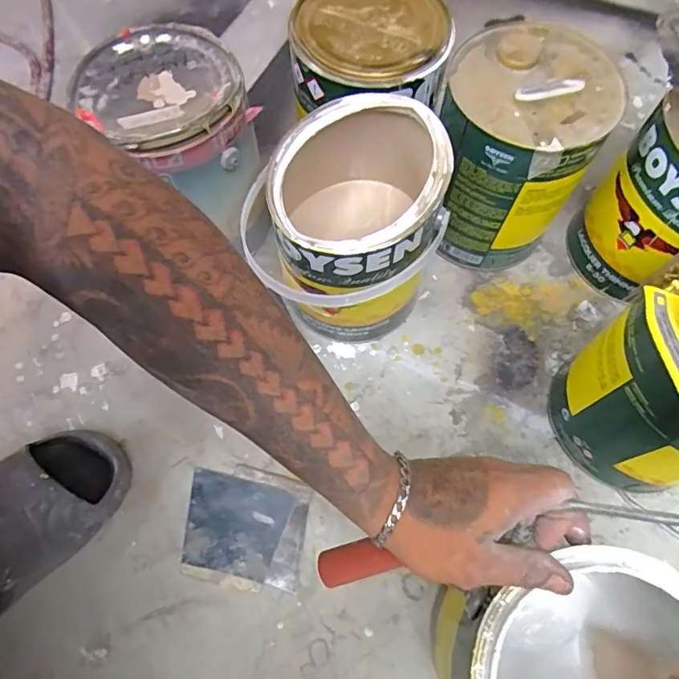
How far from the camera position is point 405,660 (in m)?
0.458

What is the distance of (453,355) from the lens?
575mm

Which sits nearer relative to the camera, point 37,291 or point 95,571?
point 95,571

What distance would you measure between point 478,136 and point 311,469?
0.348 m

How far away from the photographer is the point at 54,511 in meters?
0.454

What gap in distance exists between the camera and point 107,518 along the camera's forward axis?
0.491 meters

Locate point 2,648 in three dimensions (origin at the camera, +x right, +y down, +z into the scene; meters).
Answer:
(-0.317, 0.291, 0.461)

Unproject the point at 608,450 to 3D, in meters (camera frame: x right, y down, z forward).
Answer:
(0.271, 0.112, 0.494)

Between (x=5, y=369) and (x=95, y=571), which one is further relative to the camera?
(x=5, y=369)

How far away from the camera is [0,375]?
0.559m

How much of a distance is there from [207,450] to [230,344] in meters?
0.342

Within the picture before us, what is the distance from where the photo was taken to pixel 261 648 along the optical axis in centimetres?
46.0

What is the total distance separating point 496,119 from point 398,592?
456 millimetres

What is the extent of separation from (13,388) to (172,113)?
356 mm

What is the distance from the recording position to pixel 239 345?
0.225 metres

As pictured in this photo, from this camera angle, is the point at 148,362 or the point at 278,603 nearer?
the point at 148,362

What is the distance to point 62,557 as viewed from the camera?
0.471 metres

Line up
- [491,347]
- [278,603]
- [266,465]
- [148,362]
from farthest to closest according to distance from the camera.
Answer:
[491,347] → [266,465] → [278,603] → [148,362]

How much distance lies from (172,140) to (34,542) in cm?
37.6

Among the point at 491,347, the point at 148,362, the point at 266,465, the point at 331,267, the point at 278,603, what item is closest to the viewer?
the point at 148,362

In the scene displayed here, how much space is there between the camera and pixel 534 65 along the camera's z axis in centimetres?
47.6

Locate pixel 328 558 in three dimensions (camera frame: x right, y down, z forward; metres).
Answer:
(-0.008, 0.158, 0.355)

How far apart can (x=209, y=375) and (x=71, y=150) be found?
0.344ft
